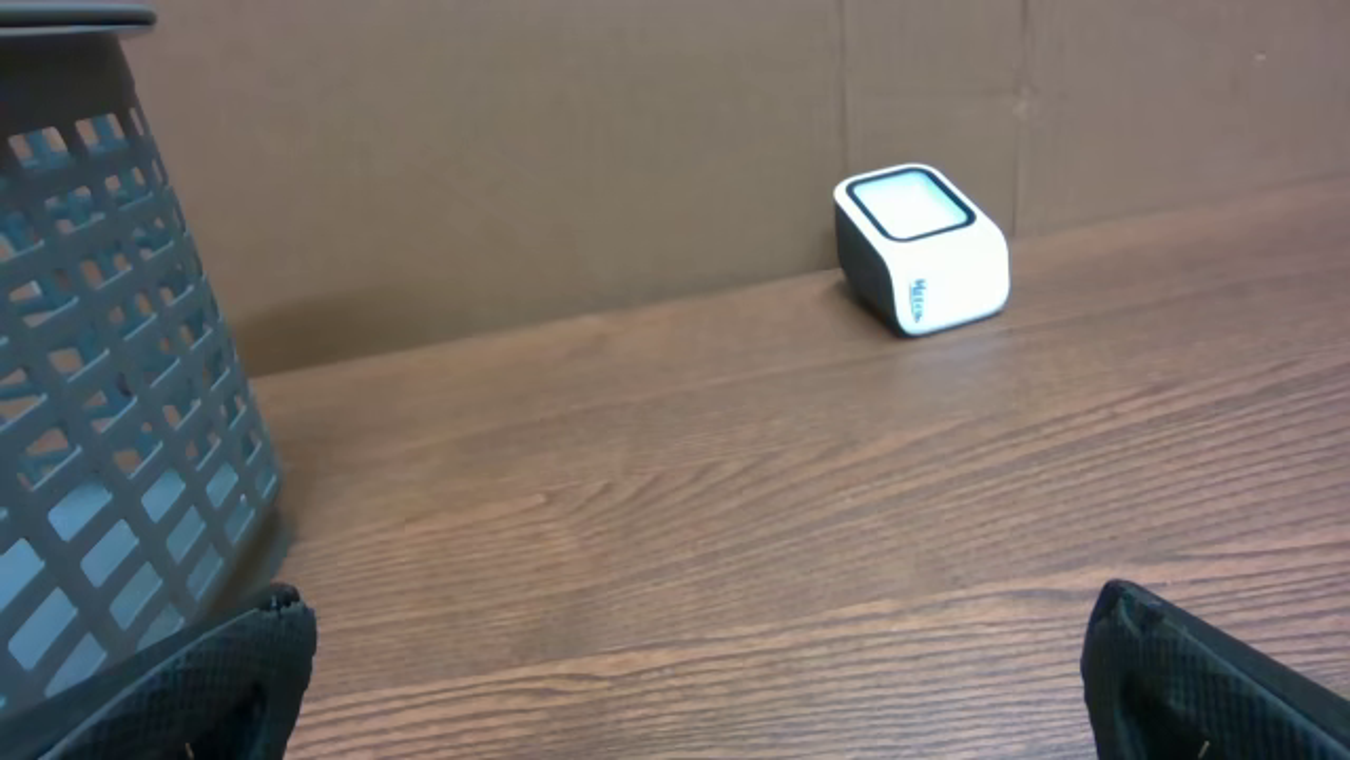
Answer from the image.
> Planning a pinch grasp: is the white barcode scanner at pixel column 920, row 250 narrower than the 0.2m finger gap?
yes
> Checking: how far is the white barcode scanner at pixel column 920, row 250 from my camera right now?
46.5cm
